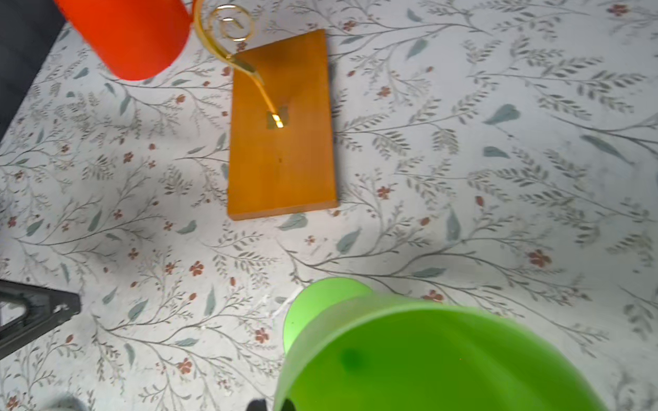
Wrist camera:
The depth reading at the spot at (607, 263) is 318 millimetres.
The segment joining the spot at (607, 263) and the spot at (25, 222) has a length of 682 millimetres.
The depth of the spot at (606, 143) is 351 millimetres.
